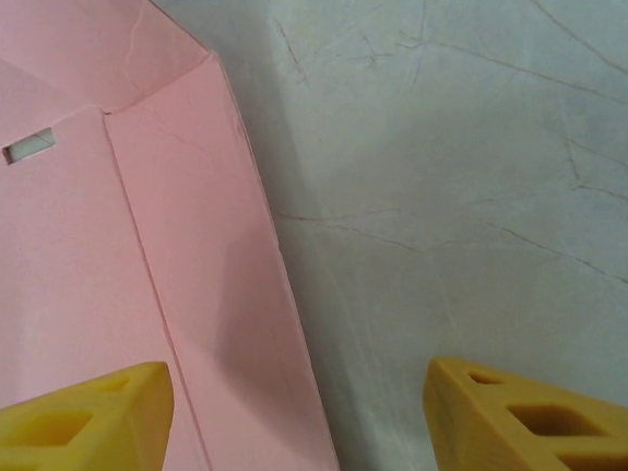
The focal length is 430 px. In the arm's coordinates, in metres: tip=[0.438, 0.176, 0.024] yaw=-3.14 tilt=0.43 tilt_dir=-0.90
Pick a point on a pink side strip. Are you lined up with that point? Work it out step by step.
Pink side strip: pixel (218, 287)
Going straight down, the gripper lands at: (308, 364)
Gap right in the image ≈ -0.023 m
Gap up in the image ≈ 0.017 m
Image right, in the arm's axes = (cos(yaw), sin(yaw)) = (cos(-3.14), sin(-3.14)) = (-1.000, -0.002)
Image up, in the arm's axes = (-sin(yaw), cos(yaw)) = (0.002, -1.000)
Move = gap right · image right + gap up · image up = -0.023 · (-1.000, -0.002) + 0.017 · (0.002, -1.000) = (0.023, -0.017) m
New position = tip + move = (0.438, 0.176) + (0.023, -0.017) = (0.461, 0.159) m
Length of the move = √(0.023² + (-0.017)²) = 0.029 m
Lined up (within 0.02 m)? 0.029 ≥ 0.02, so no
